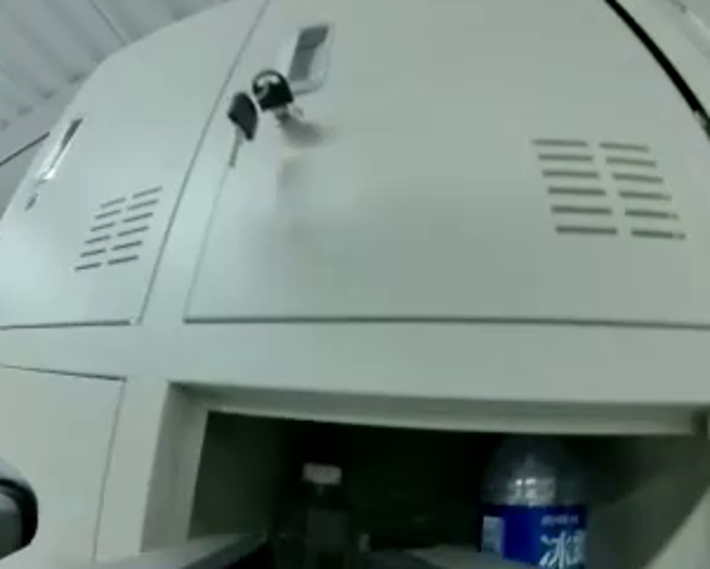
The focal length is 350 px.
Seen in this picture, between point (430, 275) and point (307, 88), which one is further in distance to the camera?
point (307, 88)

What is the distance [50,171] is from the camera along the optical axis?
0.301 meters

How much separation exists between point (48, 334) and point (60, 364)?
0.033 m

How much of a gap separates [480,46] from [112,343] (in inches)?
11.80

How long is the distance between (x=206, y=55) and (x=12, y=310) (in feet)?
0.959

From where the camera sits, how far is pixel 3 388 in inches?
6.94

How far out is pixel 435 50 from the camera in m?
0.232

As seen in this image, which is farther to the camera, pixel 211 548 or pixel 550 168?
pixel 550 168

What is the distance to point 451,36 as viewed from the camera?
0.238 meters

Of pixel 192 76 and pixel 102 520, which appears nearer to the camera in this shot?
pixel 102 520

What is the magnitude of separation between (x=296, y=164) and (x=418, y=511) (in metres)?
0.444

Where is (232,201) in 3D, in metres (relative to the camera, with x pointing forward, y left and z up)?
(0.199, 0.069, 0.049)

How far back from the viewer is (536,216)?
15.6 cm

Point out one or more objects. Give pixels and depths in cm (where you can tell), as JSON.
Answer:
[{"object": "dark bottle", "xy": [319, 513], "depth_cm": 29.1}, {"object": "blue-labelled water bottle", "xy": [534, 508]}]

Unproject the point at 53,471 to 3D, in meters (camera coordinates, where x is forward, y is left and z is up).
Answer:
(0.139, 0.169, -0.098)

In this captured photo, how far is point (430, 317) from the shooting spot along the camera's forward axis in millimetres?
143

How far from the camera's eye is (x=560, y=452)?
0.597 feet

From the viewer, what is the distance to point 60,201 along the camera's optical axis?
0.262 m
